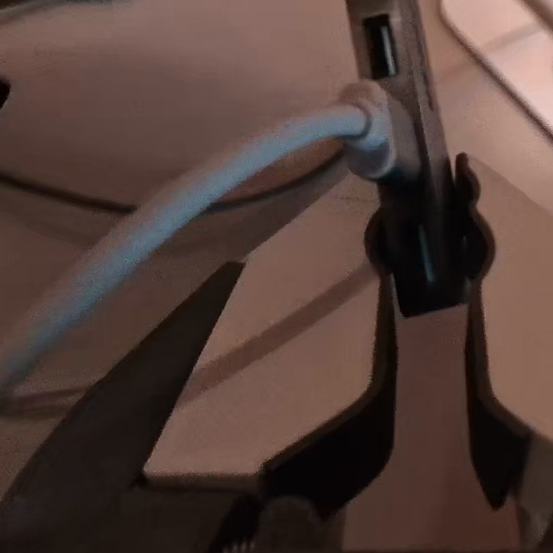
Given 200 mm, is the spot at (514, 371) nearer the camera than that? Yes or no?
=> yes
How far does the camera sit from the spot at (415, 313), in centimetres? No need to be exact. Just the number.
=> 10
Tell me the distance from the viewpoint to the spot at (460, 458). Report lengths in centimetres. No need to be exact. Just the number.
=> 21
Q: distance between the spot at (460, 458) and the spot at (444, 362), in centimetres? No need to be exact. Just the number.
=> 4
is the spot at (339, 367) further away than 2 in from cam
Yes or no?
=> yes
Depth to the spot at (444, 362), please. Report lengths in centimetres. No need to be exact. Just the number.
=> 23
